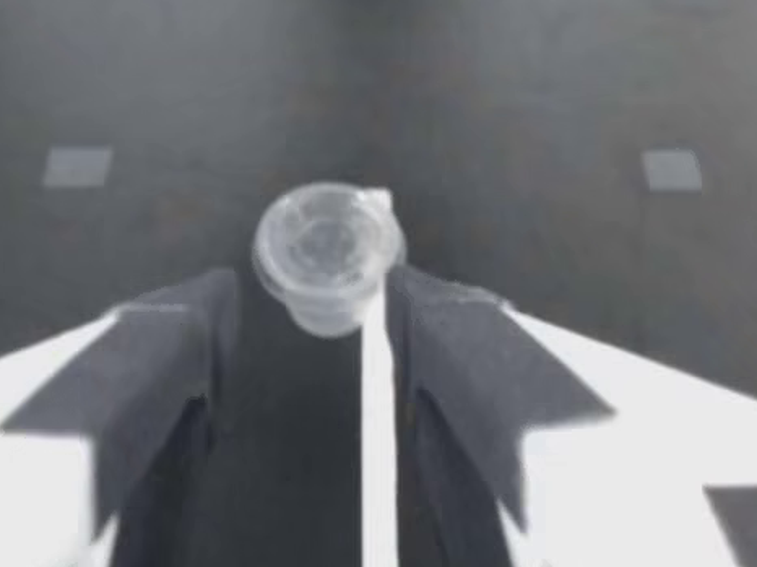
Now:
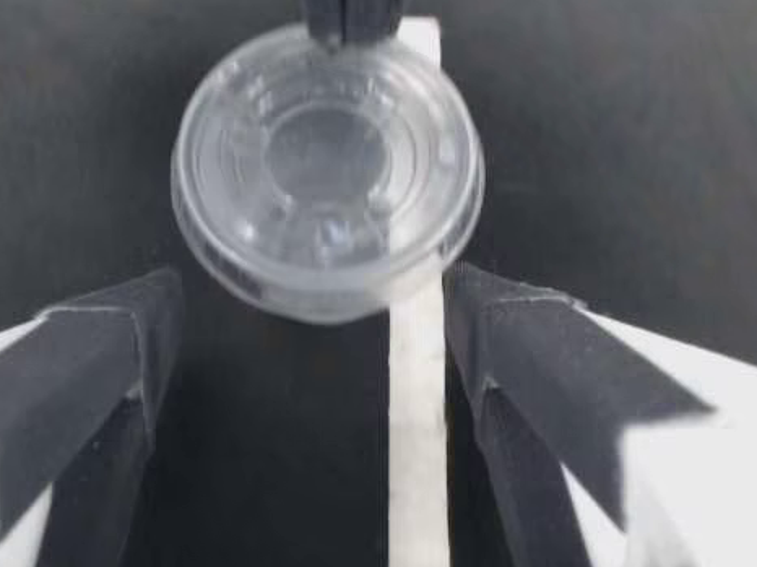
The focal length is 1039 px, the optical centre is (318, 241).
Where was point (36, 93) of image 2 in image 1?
[175, 230]
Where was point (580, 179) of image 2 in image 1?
[466, 267]
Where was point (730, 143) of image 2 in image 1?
[547, 248]
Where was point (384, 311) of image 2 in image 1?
[359, 328]
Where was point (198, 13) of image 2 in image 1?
[261, 189]
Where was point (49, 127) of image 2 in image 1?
[182, 247]
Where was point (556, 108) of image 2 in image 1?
[454, 232]
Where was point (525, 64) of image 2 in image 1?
[438, 211]
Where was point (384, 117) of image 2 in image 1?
[357, 225]
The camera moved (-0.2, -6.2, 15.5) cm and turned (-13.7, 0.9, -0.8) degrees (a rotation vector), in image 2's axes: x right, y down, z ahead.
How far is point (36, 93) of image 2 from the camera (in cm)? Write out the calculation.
Same point in image 1: (175, 230)
Lens distortion: small
Corrected for the turn = (175, 230) rotated by (13.7, -0.9, 0.8) degrees = (155, -27)
Parallax in y = -27 − 93 = -120 px
Pixels from centre = -27 − 241 = -268 px
Depth = (focal length × move down − pixels from centre × move ahead) ÷ parallax = (1039 × (-6.2) − (-268) × 15.5) ÷ (-120) = (-6441.8 − (-4154)) ÷ (-120) = -2287.8 ÷ (-120) = 19.1 cm
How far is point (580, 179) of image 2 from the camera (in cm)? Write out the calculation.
Same point in image 1: (466, 267)
Lens distortion: small
Corrected for the turn = (466, 267) rotated by (13.7, -0.9, 0.8) degrees = (454, 17)
Parallax in y = 17 − 179 = -162 px
Pixels from centre = 17 − 241 = -224 px
Depth = (focal length × move down − pixels from centre × move ahead) ÷ parallax = (1039 × (-6.2) − (-224) × 15.5) ÷ (-162) = (-6441.8 − (-3472)) ÷ (-162) = -2969.8 ÷ (-162) = 18.3 cm
